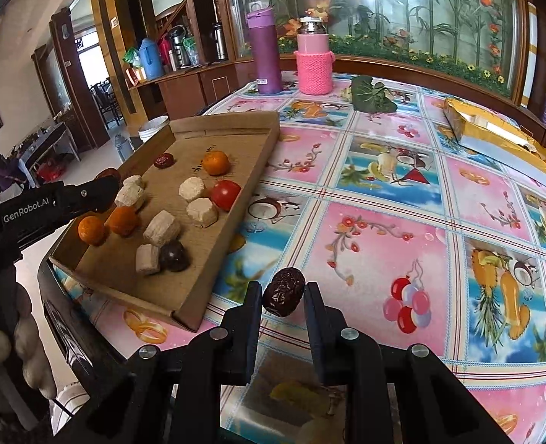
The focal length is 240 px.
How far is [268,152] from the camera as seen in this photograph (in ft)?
0.922

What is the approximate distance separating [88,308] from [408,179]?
379mm

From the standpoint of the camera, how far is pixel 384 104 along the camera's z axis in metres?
0.390

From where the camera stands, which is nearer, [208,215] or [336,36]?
[208,215]

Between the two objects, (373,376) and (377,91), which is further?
(377,91)

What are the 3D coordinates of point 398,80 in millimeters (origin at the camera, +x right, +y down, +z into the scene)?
(665, -769, 960)

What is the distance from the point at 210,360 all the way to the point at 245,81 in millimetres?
1617

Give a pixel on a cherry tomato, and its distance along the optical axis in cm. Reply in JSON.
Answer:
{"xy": [225, 195], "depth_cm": 21.6}

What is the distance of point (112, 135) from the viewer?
2.932 meters

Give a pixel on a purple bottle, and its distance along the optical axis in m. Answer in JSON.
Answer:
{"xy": [264, 51], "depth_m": 0.431}

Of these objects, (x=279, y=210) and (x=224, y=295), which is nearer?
(x=224, y=295)

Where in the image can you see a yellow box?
[501, 135]

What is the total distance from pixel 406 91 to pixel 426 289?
0.518 metres

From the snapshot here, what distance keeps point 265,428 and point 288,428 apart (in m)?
0.014

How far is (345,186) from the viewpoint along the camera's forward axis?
0.794 ft

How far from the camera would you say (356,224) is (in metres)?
0.205

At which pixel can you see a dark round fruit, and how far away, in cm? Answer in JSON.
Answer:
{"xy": [174, 256], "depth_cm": 17.9}

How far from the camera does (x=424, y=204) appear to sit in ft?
0.693

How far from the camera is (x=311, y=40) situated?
37.3cm

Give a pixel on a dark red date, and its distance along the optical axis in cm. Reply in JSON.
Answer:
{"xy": [284, 297], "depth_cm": 11.1}

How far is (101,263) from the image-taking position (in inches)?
8.09

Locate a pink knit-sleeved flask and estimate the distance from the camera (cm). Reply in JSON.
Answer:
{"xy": [314, 59], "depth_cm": 39.8}

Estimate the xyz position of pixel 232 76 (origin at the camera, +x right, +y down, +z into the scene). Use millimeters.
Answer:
(-274, -964, 1329)
